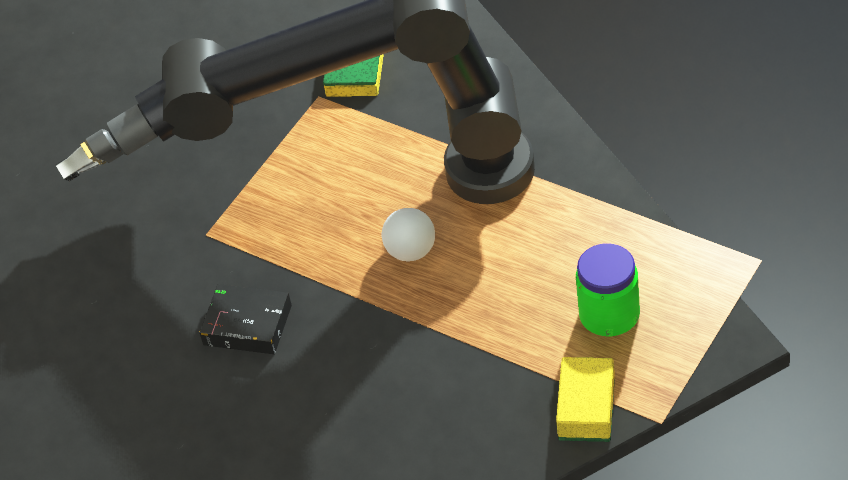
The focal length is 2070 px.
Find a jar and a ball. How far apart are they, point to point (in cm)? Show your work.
Jar: at (607, 290), depth ≈ 240.3 cm
Ball: at (408, 234), depth ≈ 253.4 cm
Offset in the image plane ≈ 24.1 cm
Depth offset = 253.4 - 240.3 = 13.1 cm
Straight-line distance = √(offset in the image plane² + depth offset²) = √(24.1² + 13.1²) = 27.4 cm
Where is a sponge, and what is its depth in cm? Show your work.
Pixel: (585, 399)
Edge pixels: (582, 440), (588, 358)
Apparent size = √((588 - 582)² + (440 - 358)²) = 82 px
Real size ≈ 9.8 cm
Depth = focal length × real size / apparent size = 2070 × 9.8 / 82 = 247.4 cm
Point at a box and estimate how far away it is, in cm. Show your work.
Pixel: (245, 319)
Edge pixels: (207, 314), (284, 323)
Apparent size = √((284 - 207)² + (323 - 314)²) = 78 px
Real size ≈ 9.6 cm
Depth = focal length × real size / apparent size = 2070 × 9.6 / 78 = 254.8 cm
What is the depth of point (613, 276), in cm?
240.7
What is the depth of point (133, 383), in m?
2.512
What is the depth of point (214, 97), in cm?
253.6
